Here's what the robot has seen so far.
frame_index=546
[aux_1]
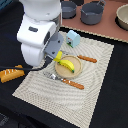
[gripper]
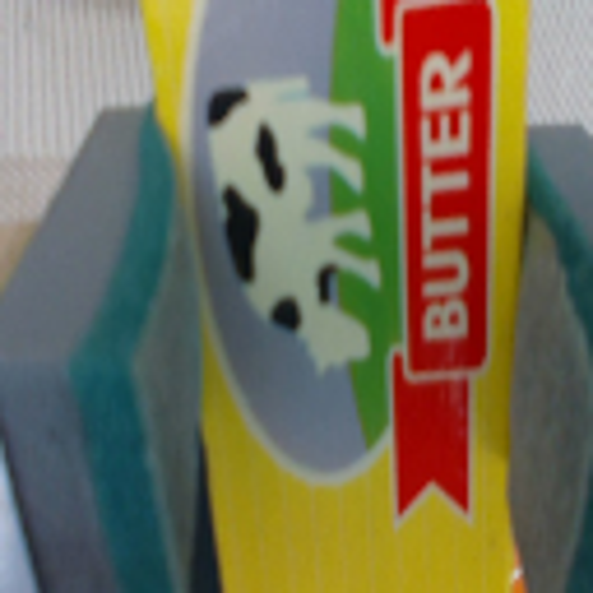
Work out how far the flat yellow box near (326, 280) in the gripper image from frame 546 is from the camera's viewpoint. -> 7.5 cm.
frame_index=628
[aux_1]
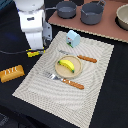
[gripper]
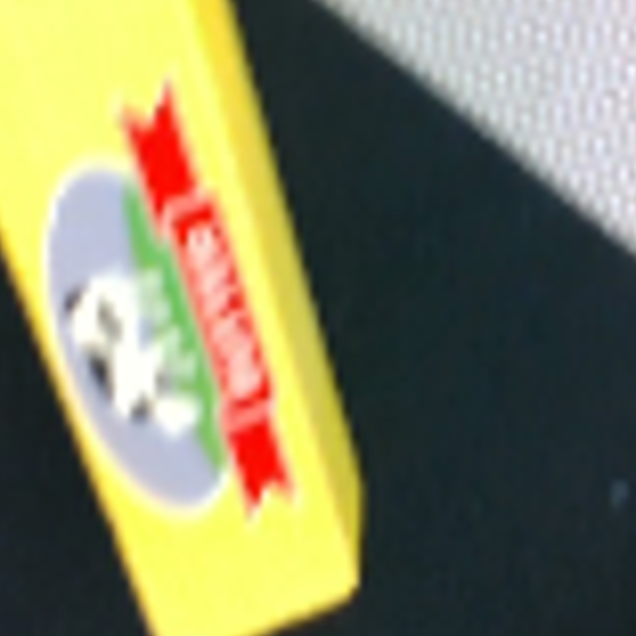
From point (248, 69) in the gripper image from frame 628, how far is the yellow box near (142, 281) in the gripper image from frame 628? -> 2.9 cm.
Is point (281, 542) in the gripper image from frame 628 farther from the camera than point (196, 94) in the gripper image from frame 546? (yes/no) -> Yes.
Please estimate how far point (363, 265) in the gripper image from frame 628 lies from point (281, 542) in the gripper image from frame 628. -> 3.6 cm.
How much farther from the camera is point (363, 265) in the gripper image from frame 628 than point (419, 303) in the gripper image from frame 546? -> 8.5 cm.
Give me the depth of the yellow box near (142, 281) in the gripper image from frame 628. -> 14.7 cm.
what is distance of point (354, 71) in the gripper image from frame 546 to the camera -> 6.8 cm.
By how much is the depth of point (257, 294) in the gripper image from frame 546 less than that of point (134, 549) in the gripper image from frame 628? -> 8.6 cm.
